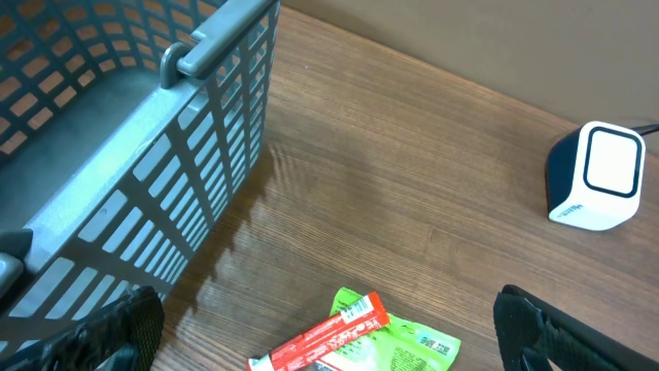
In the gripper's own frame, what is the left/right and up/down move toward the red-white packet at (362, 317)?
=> Right by 33 millimeters, down by 195 millimeters.
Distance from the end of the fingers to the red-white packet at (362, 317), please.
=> 263 millimeters.
